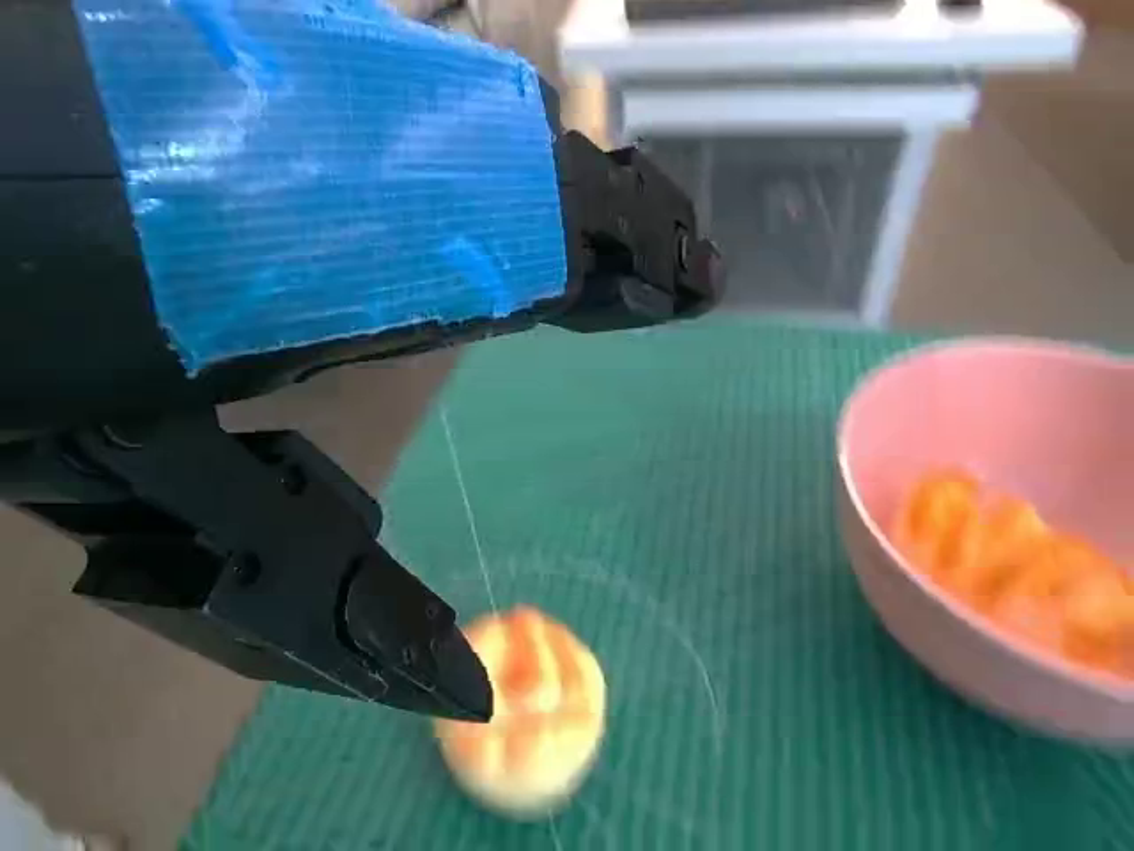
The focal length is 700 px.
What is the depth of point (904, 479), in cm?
35.7
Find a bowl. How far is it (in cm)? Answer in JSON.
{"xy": [1033, 415], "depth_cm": 35.7}
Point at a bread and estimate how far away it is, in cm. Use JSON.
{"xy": [525, 761], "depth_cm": 26.1}
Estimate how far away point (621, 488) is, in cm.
42.0
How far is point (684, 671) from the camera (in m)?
0.33
